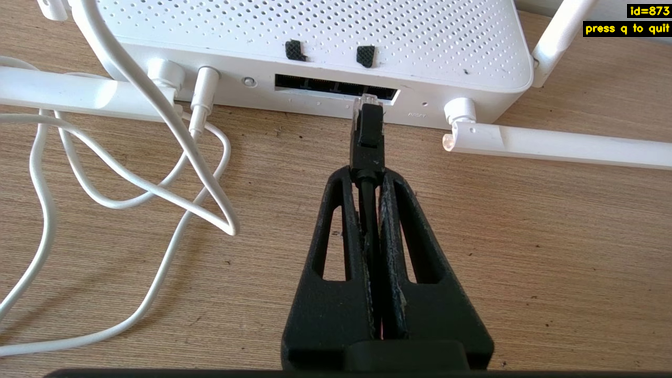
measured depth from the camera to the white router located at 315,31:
145 millimetres
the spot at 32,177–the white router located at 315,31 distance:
124 millimetres
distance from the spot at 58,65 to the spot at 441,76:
175 millimetres
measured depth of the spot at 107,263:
127 millimetres
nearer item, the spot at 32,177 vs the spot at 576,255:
the spot at 32,177
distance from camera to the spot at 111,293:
123 millimetres
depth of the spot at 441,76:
147 millimetres
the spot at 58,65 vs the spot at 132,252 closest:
the spot at 132,252
